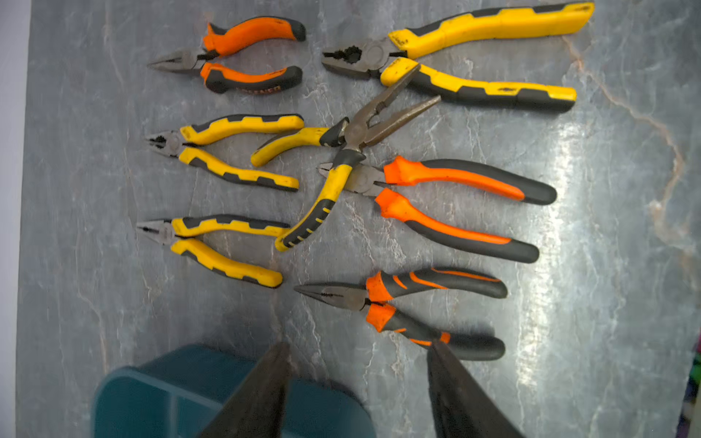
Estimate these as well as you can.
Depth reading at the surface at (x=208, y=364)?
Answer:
around 8.4 inches
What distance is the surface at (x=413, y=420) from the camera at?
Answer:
around 7.7 inches
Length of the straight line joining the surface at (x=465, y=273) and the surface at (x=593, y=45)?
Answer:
around 6.3 inches
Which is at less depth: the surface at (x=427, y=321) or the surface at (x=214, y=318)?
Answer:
the surface at (x=427, y=321)
